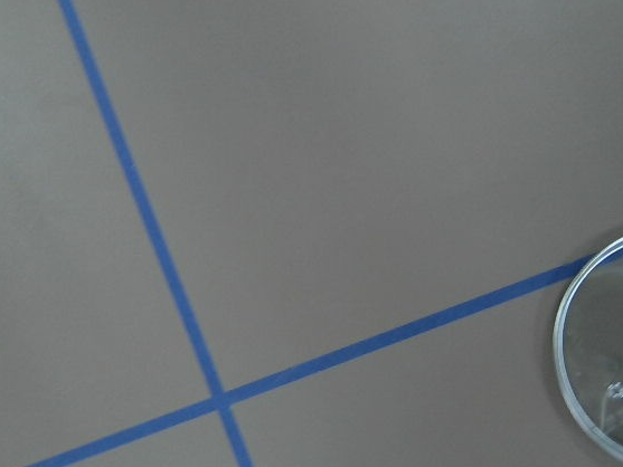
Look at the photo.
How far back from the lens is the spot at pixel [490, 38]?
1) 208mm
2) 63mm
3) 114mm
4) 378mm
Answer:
4) 378mm
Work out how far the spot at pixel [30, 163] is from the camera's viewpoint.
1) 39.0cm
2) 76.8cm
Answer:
1) 39.0cm
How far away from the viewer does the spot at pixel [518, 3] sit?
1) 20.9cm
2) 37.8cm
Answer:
2) 37.8cm
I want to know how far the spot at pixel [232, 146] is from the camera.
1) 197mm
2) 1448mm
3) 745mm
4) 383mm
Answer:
4) 383mm
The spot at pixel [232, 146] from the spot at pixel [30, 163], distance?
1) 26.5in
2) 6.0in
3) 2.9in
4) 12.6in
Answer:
2) 6.0in
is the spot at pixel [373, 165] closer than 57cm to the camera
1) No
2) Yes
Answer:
2) Yes
